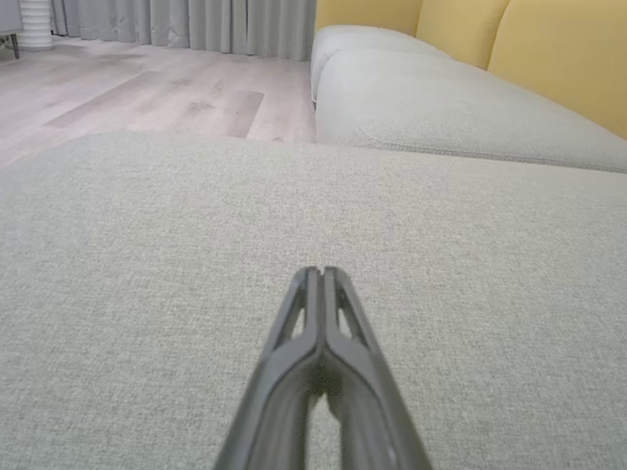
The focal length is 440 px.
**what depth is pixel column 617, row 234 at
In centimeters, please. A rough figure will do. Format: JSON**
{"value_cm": 33}

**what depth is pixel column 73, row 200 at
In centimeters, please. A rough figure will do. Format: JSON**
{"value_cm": 31}

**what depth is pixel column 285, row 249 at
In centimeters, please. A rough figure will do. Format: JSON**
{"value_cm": 28}

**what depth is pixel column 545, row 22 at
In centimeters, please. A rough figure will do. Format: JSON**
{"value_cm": 122}

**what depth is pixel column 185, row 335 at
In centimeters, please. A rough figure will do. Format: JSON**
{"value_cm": 21}

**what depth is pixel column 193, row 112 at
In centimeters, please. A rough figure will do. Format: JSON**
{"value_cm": 185}

